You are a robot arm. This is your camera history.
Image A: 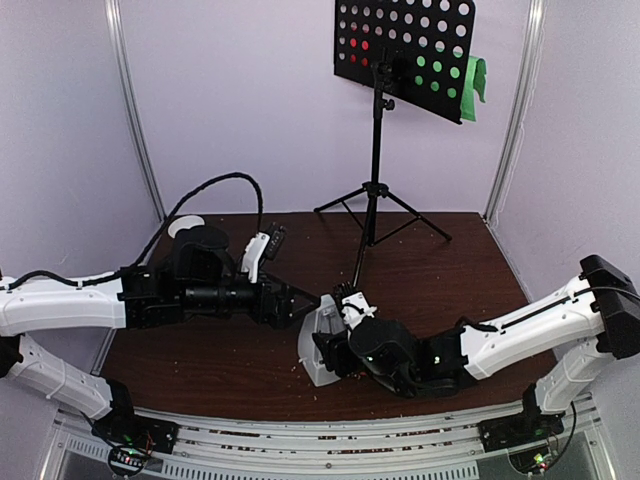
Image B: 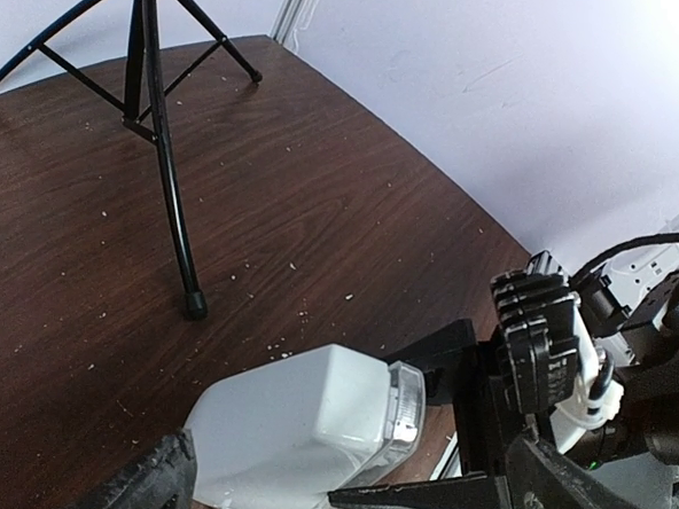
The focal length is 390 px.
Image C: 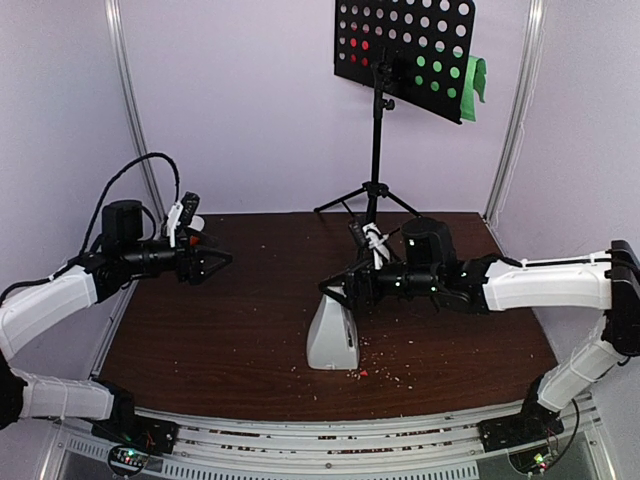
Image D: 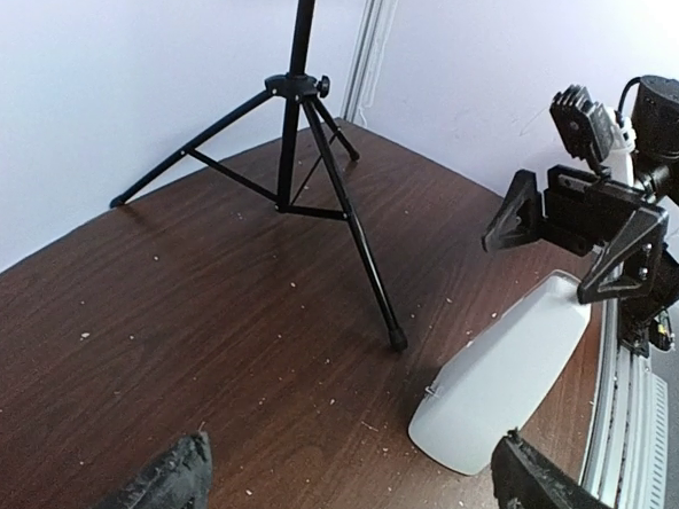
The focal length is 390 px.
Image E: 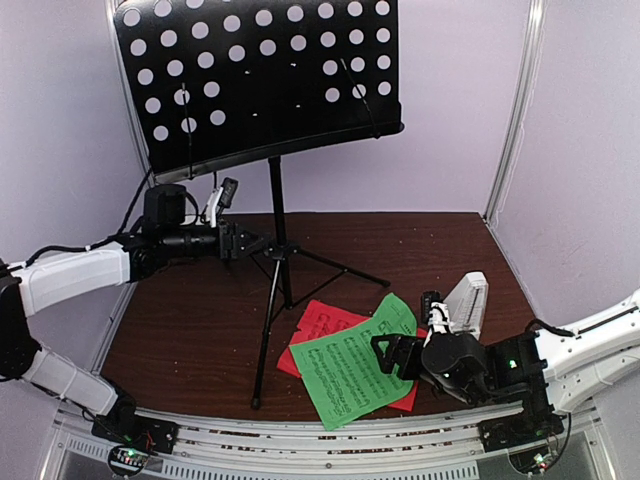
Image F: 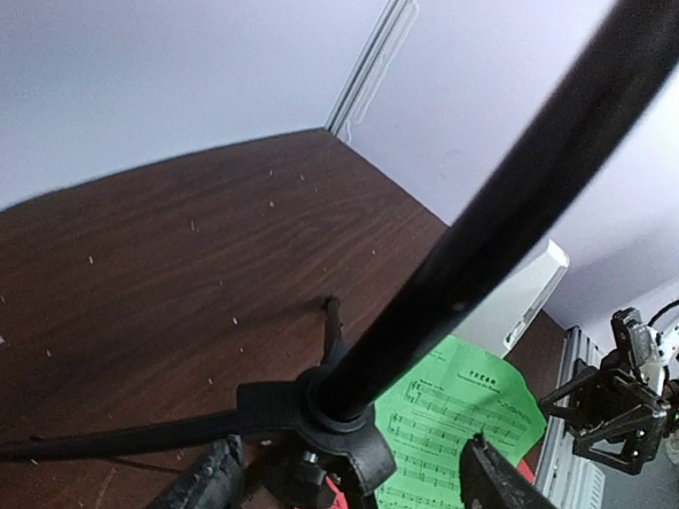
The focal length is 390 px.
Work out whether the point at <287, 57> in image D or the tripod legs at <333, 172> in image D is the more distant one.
the point at <287, 57> in image D

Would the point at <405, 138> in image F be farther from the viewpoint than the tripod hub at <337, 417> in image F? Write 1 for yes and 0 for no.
1

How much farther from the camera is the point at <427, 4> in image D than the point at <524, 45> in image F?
11.0 cm

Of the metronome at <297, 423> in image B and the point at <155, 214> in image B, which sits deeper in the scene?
the point at <155, 214> in image B

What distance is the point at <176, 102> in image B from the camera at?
48.6 cm

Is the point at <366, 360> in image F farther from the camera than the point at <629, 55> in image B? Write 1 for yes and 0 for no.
0

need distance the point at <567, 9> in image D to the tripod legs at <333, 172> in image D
61.7 cm

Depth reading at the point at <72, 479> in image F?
21.9 cm

